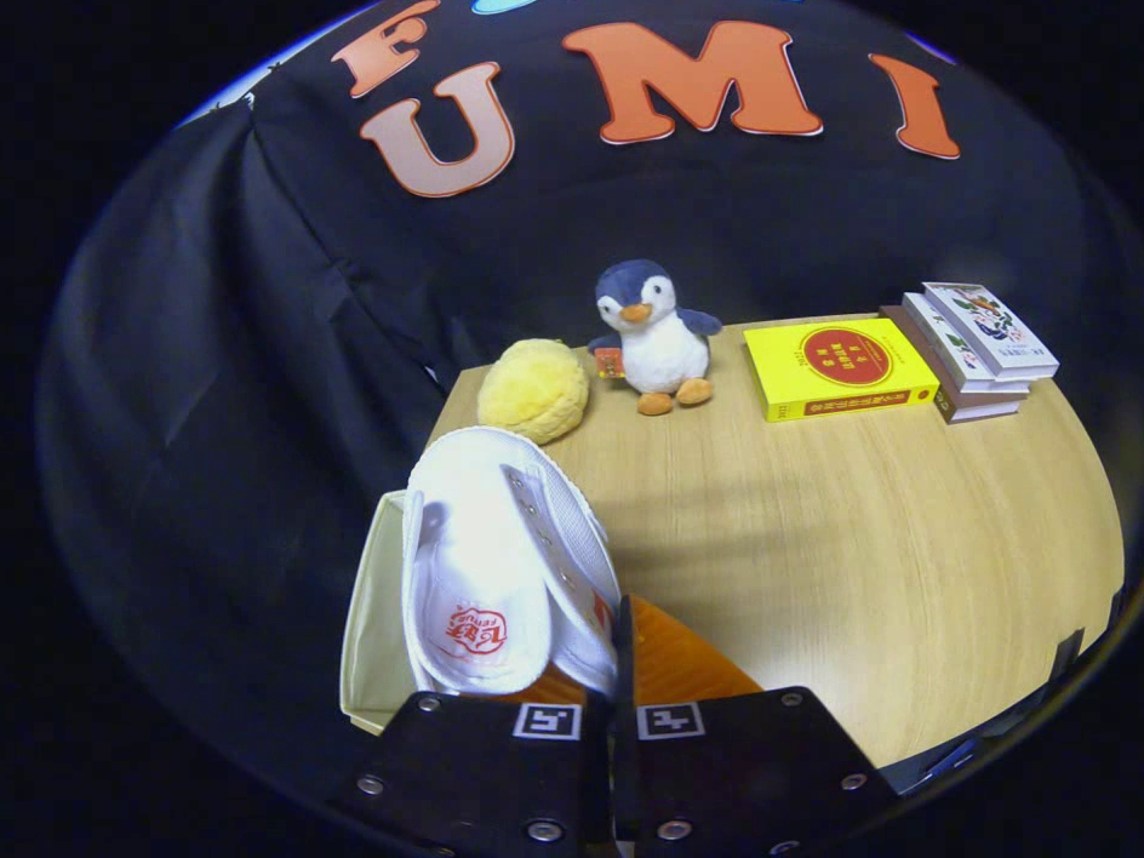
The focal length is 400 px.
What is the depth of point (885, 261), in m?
0.500
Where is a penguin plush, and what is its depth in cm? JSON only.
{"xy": [663, 332], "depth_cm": 48.0}
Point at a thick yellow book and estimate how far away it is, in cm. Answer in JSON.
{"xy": [830, 365], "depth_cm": 47.1}
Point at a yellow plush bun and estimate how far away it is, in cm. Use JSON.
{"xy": [533, 389], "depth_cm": 49.0}
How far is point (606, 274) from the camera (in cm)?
45.4
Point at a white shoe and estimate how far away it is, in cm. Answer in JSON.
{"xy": [507, 565], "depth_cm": 12.4}
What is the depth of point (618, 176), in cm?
50.6
